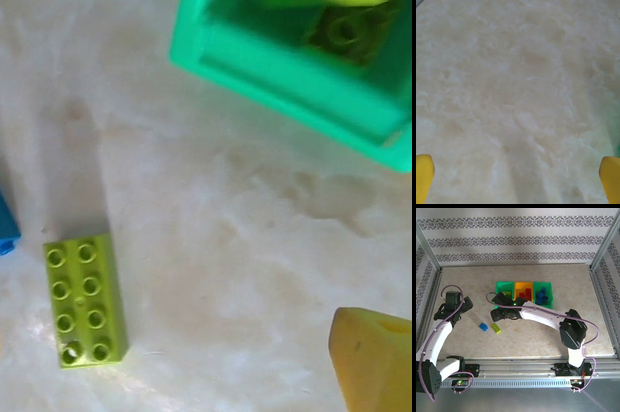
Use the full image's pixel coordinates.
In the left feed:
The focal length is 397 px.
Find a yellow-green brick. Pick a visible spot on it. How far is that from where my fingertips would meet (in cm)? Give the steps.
Where the fingertips would meet: pixel (164, 328), depth ≈ 9.3 cm
Yellow-green brick: pixel (86, 301), depth ≈ 19.8 cm
Ahead = object depth - fingertip depth = 19.8 - 9.3 = 10.5 cm
Right of the fingertips ≈ -3.8 cm
Down from the fingertips ≈ 2.6 cm
Straight-line distance = sqrt(ahead^2 + right^2 + down^2) = sqrt(10.5^2 + (-3.8)^2 + 2.6^2) = 11.5 cm
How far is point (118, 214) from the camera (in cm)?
21.8
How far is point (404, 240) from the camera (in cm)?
19.5
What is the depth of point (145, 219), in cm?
21.5
